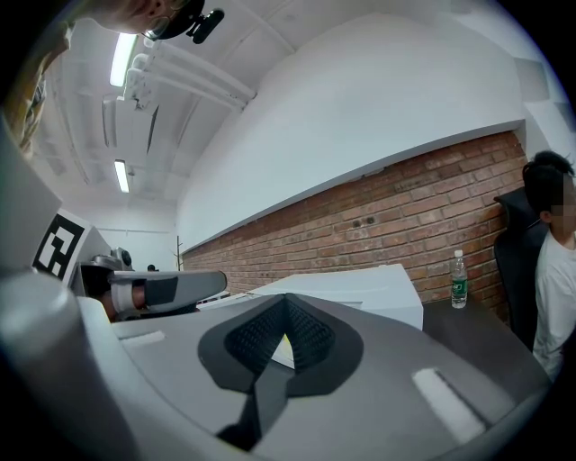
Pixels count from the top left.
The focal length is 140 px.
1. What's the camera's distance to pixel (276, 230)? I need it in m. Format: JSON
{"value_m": 1.018}
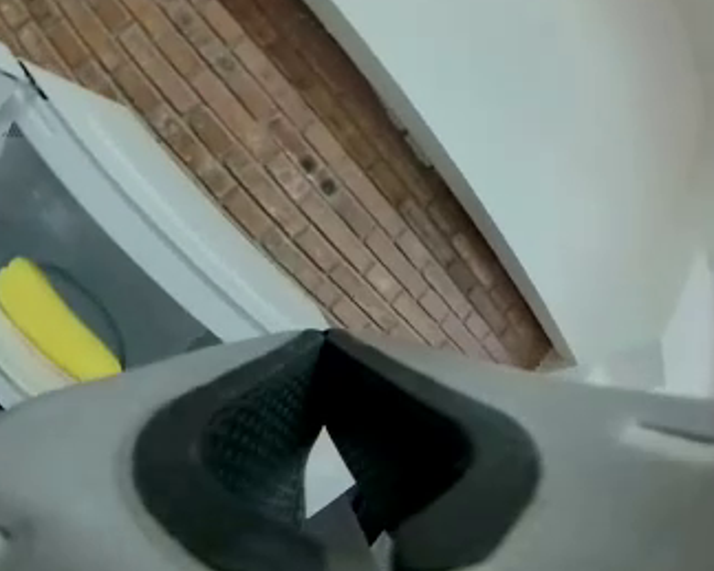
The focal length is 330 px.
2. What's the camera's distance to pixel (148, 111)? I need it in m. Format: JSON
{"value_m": 0.540}
